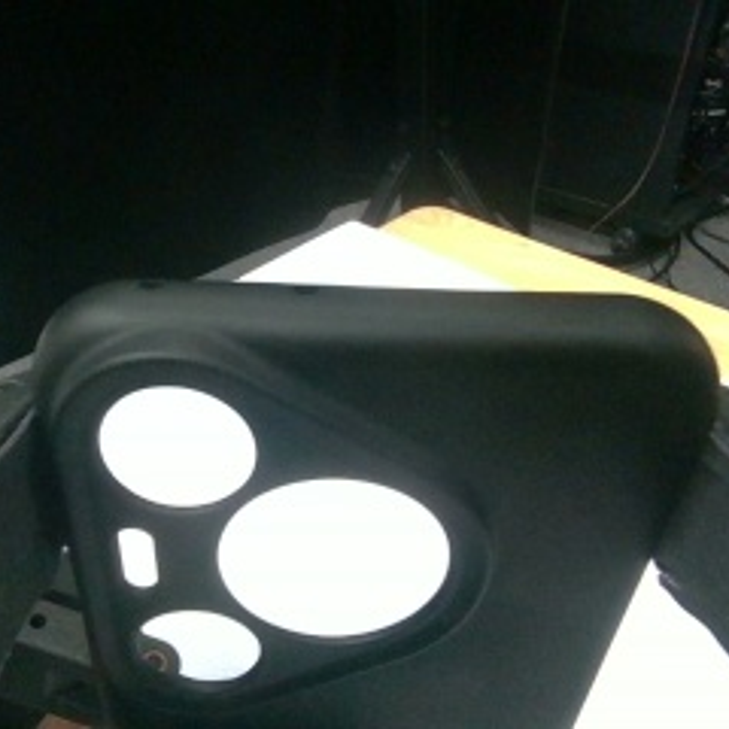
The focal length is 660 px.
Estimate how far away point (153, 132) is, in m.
1.131
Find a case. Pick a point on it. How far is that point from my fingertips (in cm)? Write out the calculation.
Where the fingertips would meet: at (333, 401), depth ≈ 11.2 cm
Case: at (369, 502), depth ≈ 7.9 cm
Ahead = object depth − fingertip depth = 7.9 − 11.2 = -3.3 cm
Right of the fingertips ≈ 0.2 cm
Down from the fingertips ≈ 1.0 cm
Total distance = √(ahead² + right² + down²) = √((-3.3)² + 0.2² + 1.0²) = 3.5 cm
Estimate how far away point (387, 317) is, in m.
0.072
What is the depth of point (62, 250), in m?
1.107
